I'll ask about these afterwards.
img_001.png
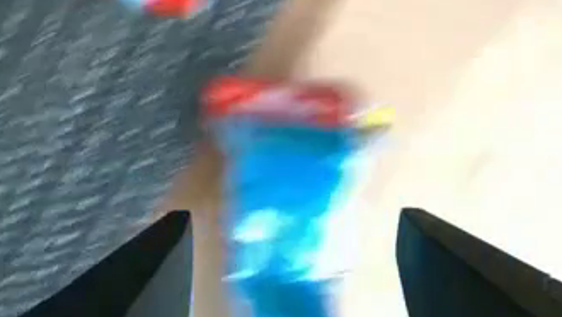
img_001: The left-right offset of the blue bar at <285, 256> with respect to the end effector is 1 millimetre to the left.
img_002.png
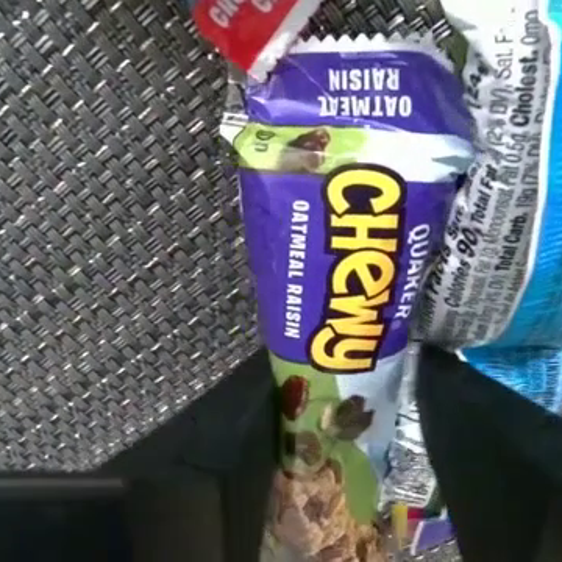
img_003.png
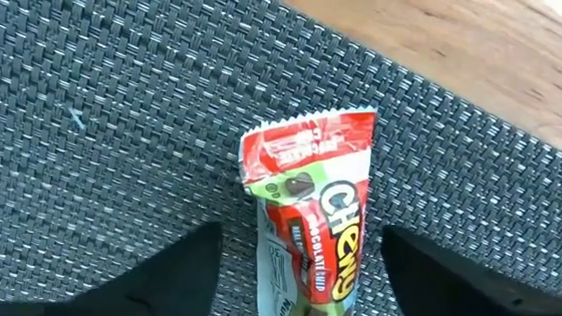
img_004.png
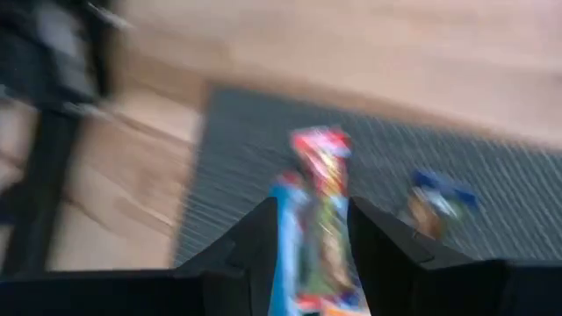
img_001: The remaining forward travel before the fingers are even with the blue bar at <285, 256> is 18 millimetres.
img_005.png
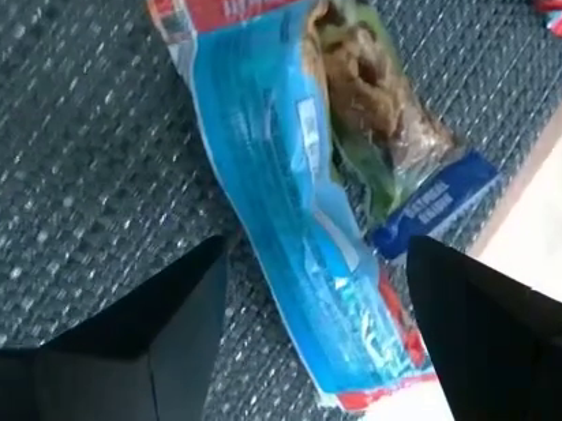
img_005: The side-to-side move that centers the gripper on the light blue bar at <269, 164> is 12 millimetres to the left.
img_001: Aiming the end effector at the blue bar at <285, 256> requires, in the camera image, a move down.
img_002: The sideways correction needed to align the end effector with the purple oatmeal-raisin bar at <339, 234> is 6 millimetres to the left.
